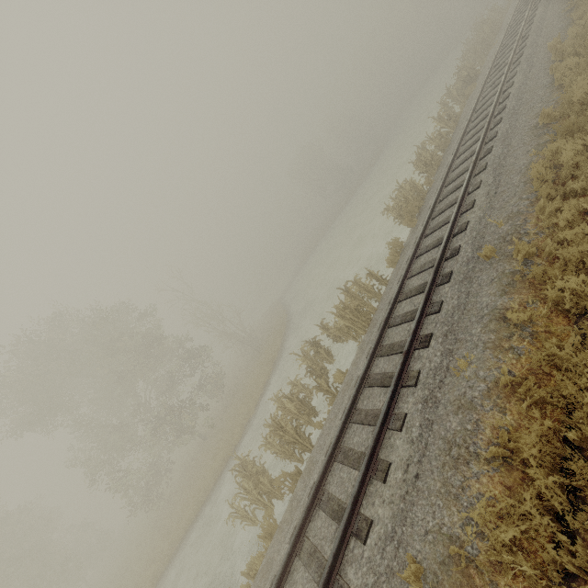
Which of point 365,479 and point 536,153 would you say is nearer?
point 365,479

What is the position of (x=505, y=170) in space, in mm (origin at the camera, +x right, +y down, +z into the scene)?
(6382, -3724, 8859)

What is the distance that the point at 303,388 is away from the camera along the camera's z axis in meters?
12.8

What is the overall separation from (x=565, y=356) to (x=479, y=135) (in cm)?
1121

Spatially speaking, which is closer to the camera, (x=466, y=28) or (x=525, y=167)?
(x=525, y=167)

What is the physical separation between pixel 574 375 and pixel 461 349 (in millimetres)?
2029

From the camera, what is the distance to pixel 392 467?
5520 millimetres

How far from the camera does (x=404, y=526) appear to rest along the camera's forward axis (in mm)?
4758

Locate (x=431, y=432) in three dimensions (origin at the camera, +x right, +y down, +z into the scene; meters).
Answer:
(2.54, 2.56, 5.43)

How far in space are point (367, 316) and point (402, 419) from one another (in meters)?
6.01

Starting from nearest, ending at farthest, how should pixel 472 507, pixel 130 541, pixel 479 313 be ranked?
pixel 472 507 → pixel 479 313 → pixel 130 541

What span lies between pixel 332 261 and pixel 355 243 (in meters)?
4.67

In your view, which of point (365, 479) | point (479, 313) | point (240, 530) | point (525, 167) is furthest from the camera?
point (240, 530)

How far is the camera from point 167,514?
21641 millimetres

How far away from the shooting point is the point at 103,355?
75.5ft

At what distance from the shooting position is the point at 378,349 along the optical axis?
8.52 m

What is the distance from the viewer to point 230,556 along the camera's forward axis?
35.8 ft

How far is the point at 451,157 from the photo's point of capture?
504 inches

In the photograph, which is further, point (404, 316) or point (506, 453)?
point (404, 316)
